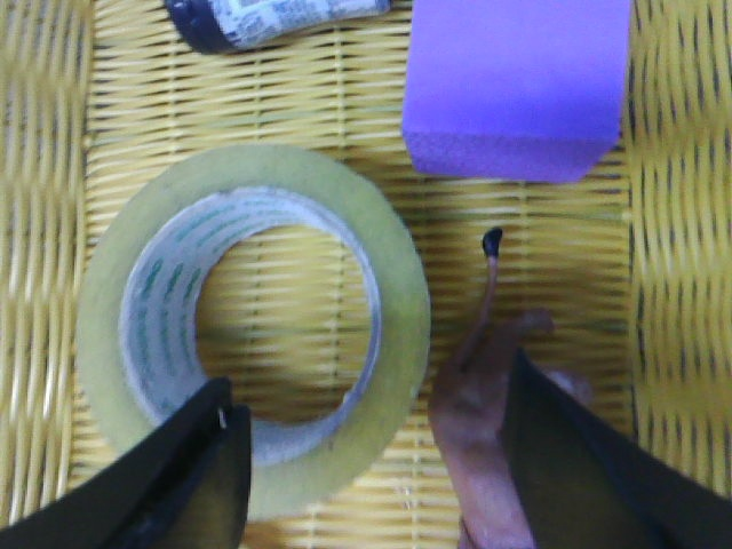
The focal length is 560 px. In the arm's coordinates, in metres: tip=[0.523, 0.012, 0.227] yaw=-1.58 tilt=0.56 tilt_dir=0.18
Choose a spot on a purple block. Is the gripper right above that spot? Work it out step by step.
Purple block: pixel (517, 80)
Going straight down, the gripper lands at: (396, 402)
Error right in the picture: about 0.039 m
Error up in the picture: about 0.089 m
Picture right, in the arm's axes = (cos(yaw), sin(yaw)) = (cos(-1.58), sin(-1.58)) = (-0.009, -1.000)
Picture up, in the arm's axes = (-sin(yaw), cos(yaw)) = (1.000, -0.009)
Move = error right * picture right + error up * picture up = 0.039 * (-0.009, -1.000) + 0.089 * (1.000, -0.009) = (0.089, -0.040) m
Target = tip + move = (0.523, 0.012) + (0.089, -0.040) = (0.612, -0.028) m
Length of the move = sqrt(0.089^2 + (-0.040)^2) = 0.098 m
Lined up (within 0.02 m)? 0.098 >= 0.02, so no
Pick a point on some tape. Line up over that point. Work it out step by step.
Tape: pixel (224, 195)
Going straight down, the gripper lands at: (396, 402)
Error right in the picture: about -0.053 m
Error up in the picture: about 0.066 m
Picture right, in the arm's axes = (cos(yaw), sin(yaw)) = (cos(-1.58), sin(-1.58)) = (-0.009, -1.000)
Picture up, in the arm's axes = (-sin(yaw), cos(yaw)) = (1.000, -0.009)
Move = error right * picture right + error up * picture up = -0.053 * (-0.009, -1.000) + 0.066 * (1.000, -0.009) = (0.066, 0.052) m
Target = tip + move = (0.523, 0.012) + (0.066, 0.052) = (0.589, 0.064) m
Length of the move = sqrt(0.066^2 + 0.052^2) = 0.084 m
Lined up to begin with (within 0.02 m)? 0.084 >= 0.02, so no
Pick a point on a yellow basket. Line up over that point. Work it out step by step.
Yellow basket: pixel (108, 102)
Going straight down, the gripper lands at: (396, 402)
Error right in the picture: about -0.121 m
Error up in the picture: about 0.124 m
Picture right, in the arm's axes = (cos(yaw), sin(yaw)) = (cos(-1.58), sin(-1.58)) = (-0.009, -1.000)
Picture up, in the arm's axes = (-sin(yaw), cos(yaw)) = (1.000, -0.009)
Move = error right * picture right + error up * picture up = -0.121 * (-0.009, -1.000) + 0.124 * (1.000, -0.009) = (0.125, 0.120) m
Target = tip + move = (0.523, 0.012) + (0.125, 0.120) = (0.648, 0.132) m
Length of the move = sqrt(0.125^2 + 0.120^2) = 0.173 m
Lined up to begin with (within 0.02 m)? 0.173 >= 0.02, so no
